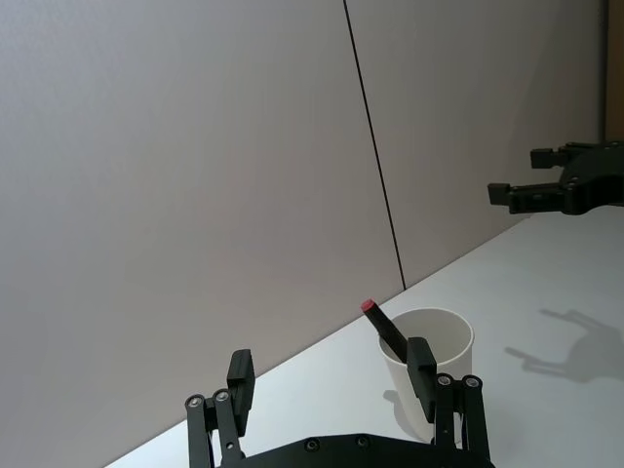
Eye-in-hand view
| farther of pixel (421, 98) and pixel (164, 363) | pixel (421, 98) |
| pixel (282, 312) depth value | 53 centimetres |
| pixel (231, 348) z-depth | 50 centimetres |
| depth reading for pixel (218, 378) | 50 centimetres |
| pixel (38, 410) distance to camera | 41 centimetres |
| depth reading for pixel (458, 142) | 62 centimetres |
